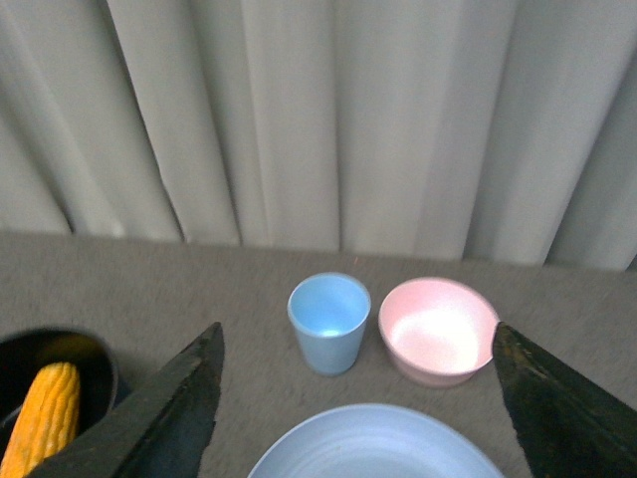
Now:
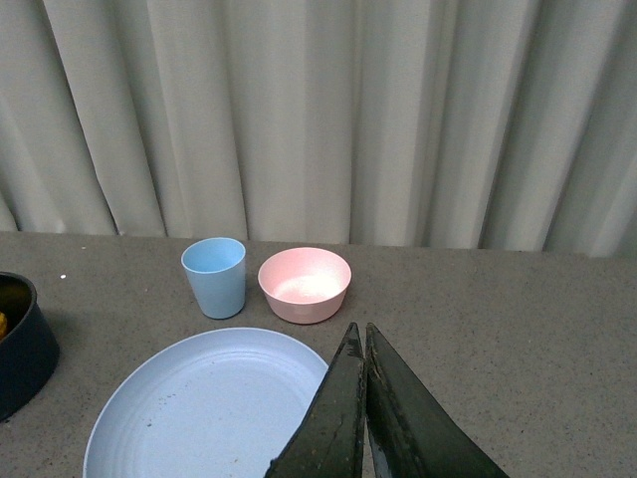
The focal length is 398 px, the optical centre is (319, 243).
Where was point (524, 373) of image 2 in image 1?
out of view
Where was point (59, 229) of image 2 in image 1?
[117, 233]
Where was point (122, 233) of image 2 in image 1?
[190, 240]
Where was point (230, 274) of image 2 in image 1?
[353, 335]
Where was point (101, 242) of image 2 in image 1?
[166, 252]
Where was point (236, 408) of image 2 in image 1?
out of view
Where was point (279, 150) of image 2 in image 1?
[394, 150]
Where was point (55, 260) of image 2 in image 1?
[119, 277]
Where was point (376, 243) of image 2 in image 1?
[498, 258]
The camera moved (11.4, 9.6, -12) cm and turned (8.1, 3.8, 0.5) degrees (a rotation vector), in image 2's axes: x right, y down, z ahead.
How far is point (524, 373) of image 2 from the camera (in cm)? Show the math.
Match in image 1: out of view, so can't triangulate
Depth by eye ≈ 42.9 cm
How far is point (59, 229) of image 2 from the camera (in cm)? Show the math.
Match in image 1: (117, 233)
Lens distortion: small
Corrected for the turn = (117, 233) rotated by (-8.1, -3.8, -0.5) degrees = (81, 292)
Disparity in y = 292 - 229 = 63 px
Pixels from centre = 292 - 243 = 49 px
Depth = (focal length × move down - pixels from centre × move ahead) / disparity = (398 × 9.6 - 49 × (-12)) / 63 = (3820.8 - (-588)) / 63 = 4408.8 / 63 = 70.0 cm
